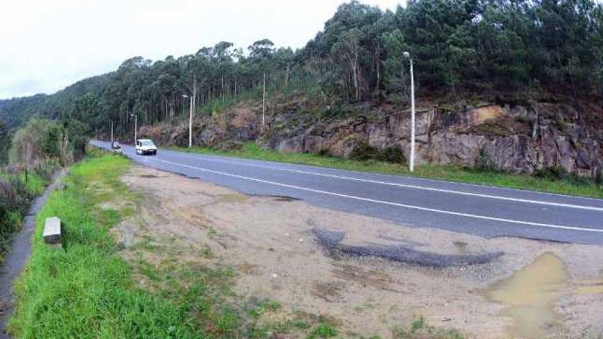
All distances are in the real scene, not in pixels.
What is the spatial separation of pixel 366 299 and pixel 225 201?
26.3ft

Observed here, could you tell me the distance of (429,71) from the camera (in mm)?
30094

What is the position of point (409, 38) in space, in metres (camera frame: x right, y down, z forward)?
(7.37, -8.94, 32.00)

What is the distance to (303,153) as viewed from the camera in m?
34.5

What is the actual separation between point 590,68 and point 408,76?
10.4 m

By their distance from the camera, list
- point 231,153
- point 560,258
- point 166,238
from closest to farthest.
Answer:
point 560,258
point 166,238
point 231,153

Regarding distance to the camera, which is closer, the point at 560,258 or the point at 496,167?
the point at 560,258

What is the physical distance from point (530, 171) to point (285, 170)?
1237cm

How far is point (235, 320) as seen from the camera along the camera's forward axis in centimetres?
586

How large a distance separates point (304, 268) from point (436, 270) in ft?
7.01

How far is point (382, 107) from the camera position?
31.8m

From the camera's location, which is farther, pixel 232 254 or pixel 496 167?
pixel 496 167

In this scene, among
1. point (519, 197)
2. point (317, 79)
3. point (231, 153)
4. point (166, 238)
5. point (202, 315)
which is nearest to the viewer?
point (202, 315)

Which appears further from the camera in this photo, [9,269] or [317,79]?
[317,79]

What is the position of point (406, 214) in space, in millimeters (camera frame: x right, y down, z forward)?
(2562, 1085, 11414)

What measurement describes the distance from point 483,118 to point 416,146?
388 cm

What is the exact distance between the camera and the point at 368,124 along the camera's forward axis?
30188mm

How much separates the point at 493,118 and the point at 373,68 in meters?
13.3

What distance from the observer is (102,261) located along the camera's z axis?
813 cm

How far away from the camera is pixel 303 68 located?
6316cm

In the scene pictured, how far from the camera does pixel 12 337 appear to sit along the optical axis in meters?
6.47

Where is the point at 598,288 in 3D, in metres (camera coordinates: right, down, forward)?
(4.21, 1.69, 6.64)

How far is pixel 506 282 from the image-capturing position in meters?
7.08
